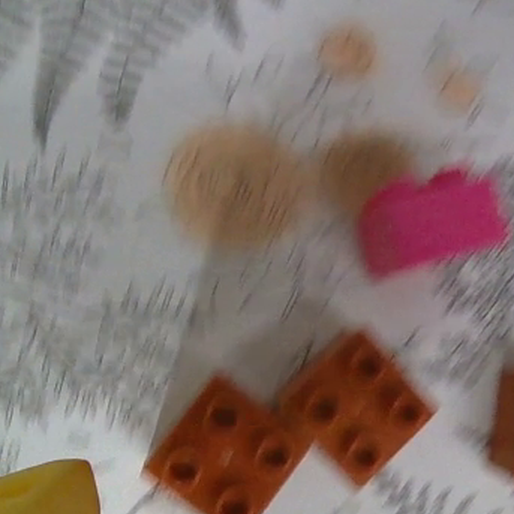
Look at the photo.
The sideways direction that takes the gripper away from the pink lego at <445, 218> is left.
With respect to the pink lego at <445, 218>, the brown-orange lego at <355, 400> is positioned to the left in the frame.
best vertical move in the frame to get closer to the pink lego at <445, 218>: up
the on-screen vertical direction for getting the pink lego at <445, 218> to the brown-orange lego at <355, 400> is down
